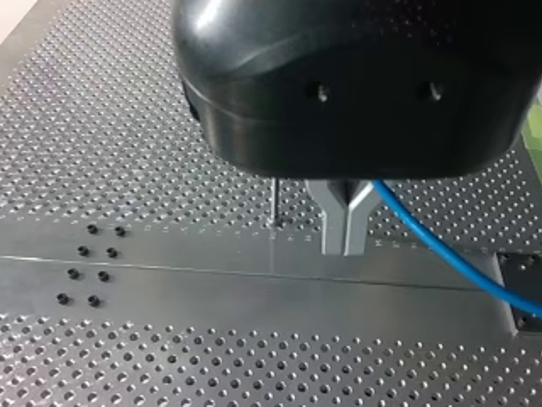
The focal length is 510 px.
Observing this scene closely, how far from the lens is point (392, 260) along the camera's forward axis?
554 mm

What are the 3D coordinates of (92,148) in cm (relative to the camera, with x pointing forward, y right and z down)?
(67.6, -22.6, -7.0)

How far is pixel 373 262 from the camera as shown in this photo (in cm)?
55.3

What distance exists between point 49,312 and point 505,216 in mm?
509

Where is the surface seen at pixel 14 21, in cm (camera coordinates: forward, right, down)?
(170.9, -80.9, -57.5)

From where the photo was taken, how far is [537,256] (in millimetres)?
555

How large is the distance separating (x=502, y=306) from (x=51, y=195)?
20.26 inches

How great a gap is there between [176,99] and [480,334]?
0.509 metres

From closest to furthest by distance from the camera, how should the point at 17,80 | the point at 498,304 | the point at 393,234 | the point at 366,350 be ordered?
the point at 366,350 < the point at 498,304 < the point at 393,234 < the point at 17,80

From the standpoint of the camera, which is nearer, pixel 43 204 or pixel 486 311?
pixel 486 311

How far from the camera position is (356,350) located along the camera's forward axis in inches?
18.93

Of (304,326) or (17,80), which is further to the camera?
(17,80)

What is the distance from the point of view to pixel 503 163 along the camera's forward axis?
667mm

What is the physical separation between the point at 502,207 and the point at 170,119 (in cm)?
44.8

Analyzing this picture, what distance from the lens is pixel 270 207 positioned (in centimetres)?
60.8

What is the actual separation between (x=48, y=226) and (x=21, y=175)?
96 mm

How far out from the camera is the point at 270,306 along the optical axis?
0.514 meters

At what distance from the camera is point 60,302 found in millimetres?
514

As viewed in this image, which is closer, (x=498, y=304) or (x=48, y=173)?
(x=498, y=304)

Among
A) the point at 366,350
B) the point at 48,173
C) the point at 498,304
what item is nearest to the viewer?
the point at 366,350

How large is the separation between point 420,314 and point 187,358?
23.2 cm

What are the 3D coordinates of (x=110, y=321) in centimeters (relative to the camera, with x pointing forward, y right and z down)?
(50.2, -15.3, 11.3)

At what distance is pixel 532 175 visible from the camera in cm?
65.1
